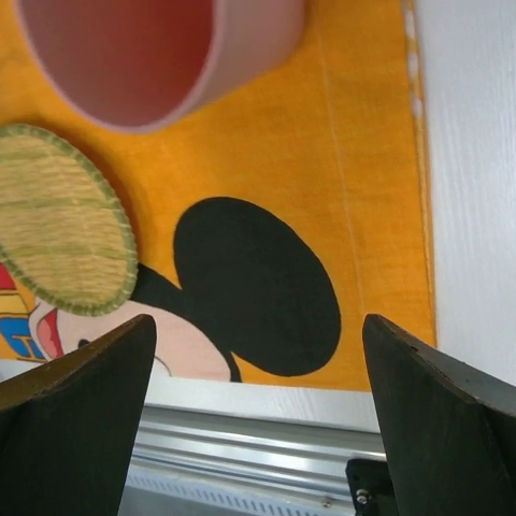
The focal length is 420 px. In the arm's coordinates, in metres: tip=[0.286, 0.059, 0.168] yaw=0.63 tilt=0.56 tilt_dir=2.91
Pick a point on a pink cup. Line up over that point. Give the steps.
Pink cup: at (133, 63)
Going straight down, the gripper lands at: (348, 199)
Gap right in the image ~ -0.087 m
Gap up in the image ~ 0.079 m
Image right, in the arm's axes = (cos(yaw), sin(yaw)) = (cos(0.63), sin(0.63)) = (0.808, 0.589)
Image up, in the arm's axes = (-sin(yaw), cos(yaw)) = (-0.589, 0.808)
Move = gap right * image right + gap up * image up = -0.087 * (0.808, 0.589) + 0.079 * (-0.589, 0.808) = (-0.117, 0.013) m
Target = tip + move = (0.286, 0.059) + (-0.117, 0.013) = (0.169, 0.072) m
Length of the move = sqrt((-0.117)**2 + 0.013**2) = 0.118 m
Lined up before the move (within 0.02 m)? 0.118 >= 0.02, so no
